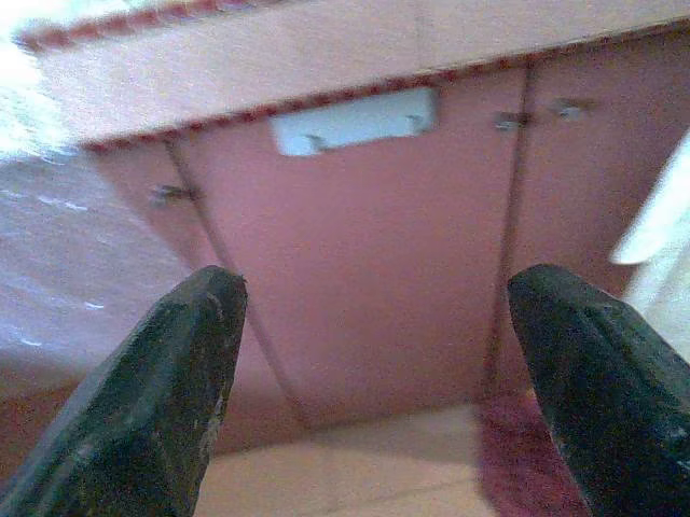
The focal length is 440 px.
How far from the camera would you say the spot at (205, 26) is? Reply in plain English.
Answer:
Estimated at 12 inches.
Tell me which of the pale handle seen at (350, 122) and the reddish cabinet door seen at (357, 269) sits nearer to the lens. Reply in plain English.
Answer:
The pale handle.
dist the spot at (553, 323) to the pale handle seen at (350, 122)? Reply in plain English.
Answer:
About 14 inches, straight-line.
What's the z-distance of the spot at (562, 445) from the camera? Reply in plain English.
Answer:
The spot at (562, 445) sits about 3 inches away.
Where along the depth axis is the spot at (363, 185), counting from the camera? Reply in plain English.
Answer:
Approximately 18 inches.
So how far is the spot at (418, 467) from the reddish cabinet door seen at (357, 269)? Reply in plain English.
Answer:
Around 18 inches, point to point.
